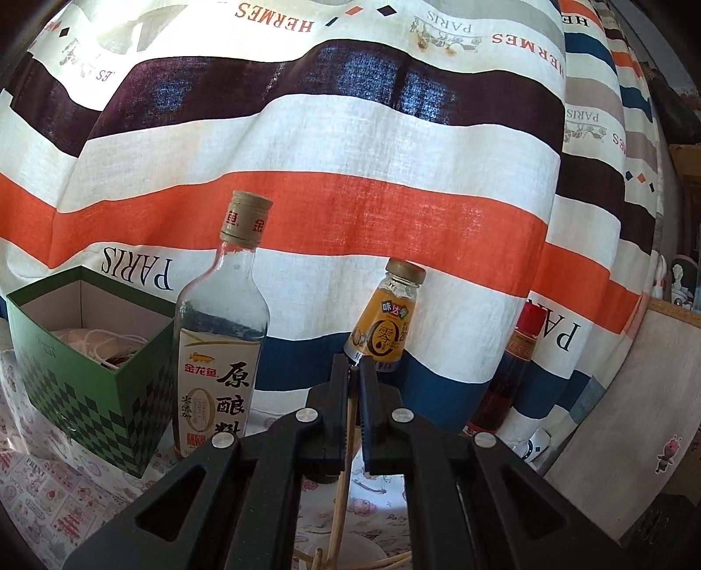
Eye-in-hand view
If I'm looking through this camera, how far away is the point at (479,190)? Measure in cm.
17.7
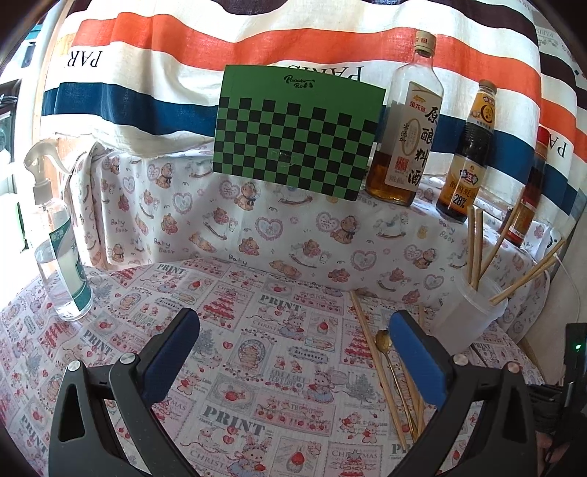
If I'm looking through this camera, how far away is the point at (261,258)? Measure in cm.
31.6
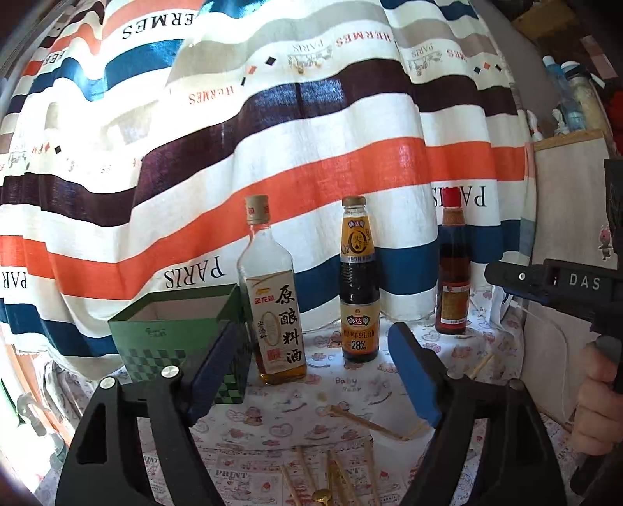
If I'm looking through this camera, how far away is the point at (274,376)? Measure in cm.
30.5
